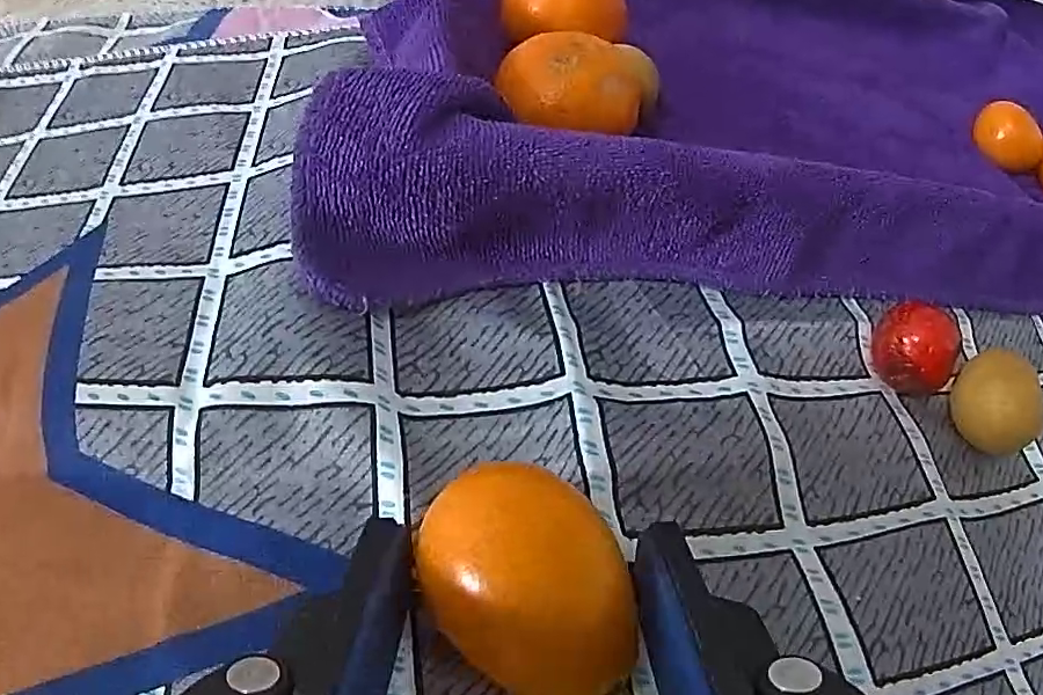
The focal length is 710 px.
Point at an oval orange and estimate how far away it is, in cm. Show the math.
Position in the image: (524, 577)
Edges: (462, 654), (601, 516)
Size in pixels = √((601 - 462)² + (654 - 516)²) = 196 px
True size ≈ 3.0 cm
Distance = focal length × true size / size in pixels = 710 × 3.0 / 196 = 10.9 cm
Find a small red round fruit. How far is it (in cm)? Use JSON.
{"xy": [917, 336], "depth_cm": 15.5}
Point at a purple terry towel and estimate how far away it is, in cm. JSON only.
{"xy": [846, 55], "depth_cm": 29.5}
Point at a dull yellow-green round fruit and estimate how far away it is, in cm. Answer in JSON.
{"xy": [994, 399], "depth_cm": 14.5}
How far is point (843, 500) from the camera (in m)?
0.141
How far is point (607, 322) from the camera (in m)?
0.166
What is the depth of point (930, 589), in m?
0.127
